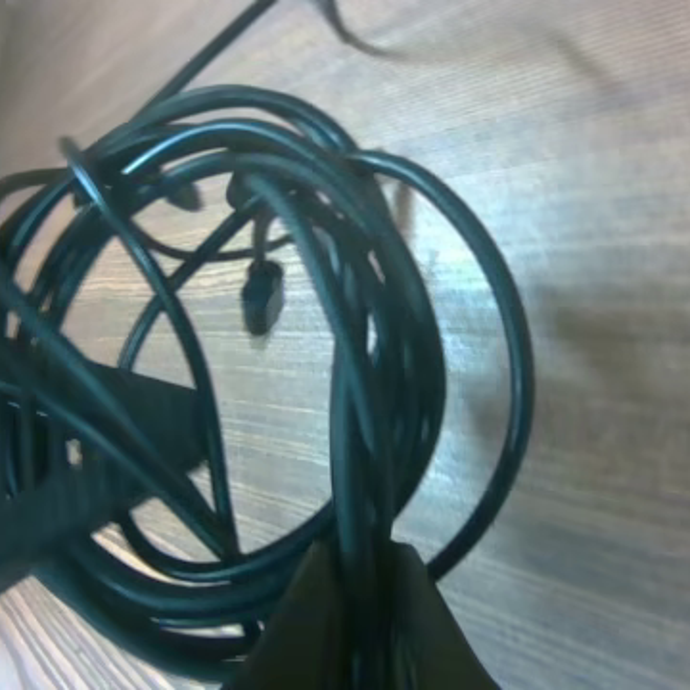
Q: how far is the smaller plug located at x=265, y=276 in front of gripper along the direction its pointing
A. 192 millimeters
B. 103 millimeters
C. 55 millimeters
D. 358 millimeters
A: A
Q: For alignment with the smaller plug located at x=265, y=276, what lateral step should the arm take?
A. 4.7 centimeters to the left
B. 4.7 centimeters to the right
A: A
